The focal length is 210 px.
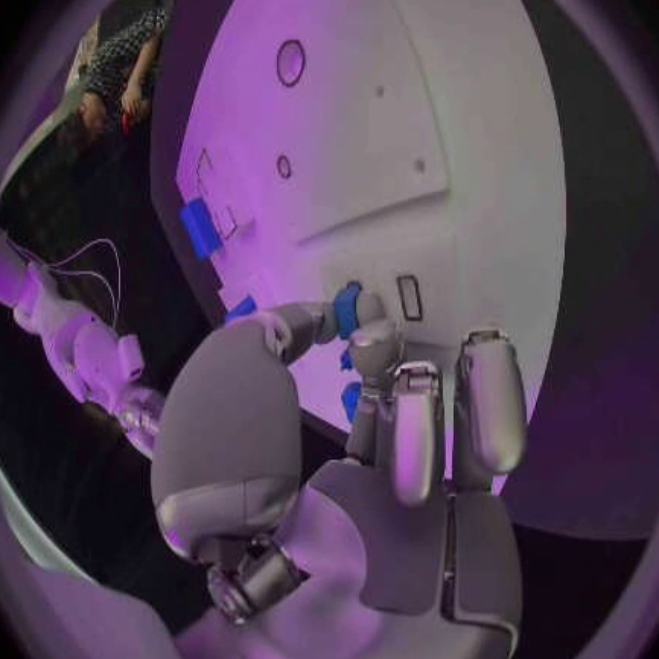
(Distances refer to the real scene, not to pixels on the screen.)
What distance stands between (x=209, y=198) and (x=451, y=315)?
235 millimetres

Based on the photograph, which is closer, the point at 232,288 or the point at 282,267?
the point at 282,267

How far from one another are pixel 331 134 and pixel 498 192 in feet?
0.271

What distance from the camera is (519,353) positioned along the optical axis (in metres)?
0.084

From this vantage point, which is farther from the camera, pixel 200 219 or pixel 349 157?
pixel 200 219

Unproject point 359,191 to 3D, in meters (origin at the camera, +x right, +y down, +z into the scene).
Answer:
(0.015, -0.058, 0.097)

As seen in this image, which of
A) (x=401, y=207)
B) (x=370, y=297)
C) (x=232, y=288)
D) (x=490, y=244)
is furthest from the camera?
(x=232, y=288)

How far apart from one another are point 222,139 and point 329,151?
11.7 centimetres

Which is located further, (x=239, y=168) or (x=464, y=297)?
(x=239, y=168)

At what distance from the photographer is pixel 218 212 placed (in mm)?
175

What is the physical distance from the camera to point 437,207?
82 mm

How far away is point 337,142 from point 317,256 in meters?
0.067

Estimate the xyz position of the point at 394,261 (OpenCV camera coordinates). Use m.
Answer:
(0.035, -0.030, 0.106)

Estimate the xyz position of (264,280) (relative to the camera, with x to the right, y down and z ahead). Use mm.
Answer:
(-69, -41, 210)

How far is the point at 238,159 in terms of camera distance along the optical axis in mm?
140

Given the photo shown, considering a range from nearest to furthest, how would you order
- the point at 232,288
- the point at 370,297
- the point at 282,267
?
the point at 370,297 → the point at 282,267 → the point at 232,288

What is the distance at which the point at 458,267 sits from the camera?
0.089 meters

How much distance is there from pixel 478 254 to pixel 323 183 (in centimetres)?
8.8

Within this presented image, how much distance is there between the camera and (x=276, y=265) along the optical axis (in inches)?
7.25

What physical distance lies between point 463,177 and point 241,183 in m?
0.167

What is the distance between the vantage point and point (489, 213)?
2.69 inches

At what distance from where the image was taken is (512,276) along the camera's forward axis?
7.2 centimetres

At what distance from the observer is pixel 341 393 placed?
0.794 ft
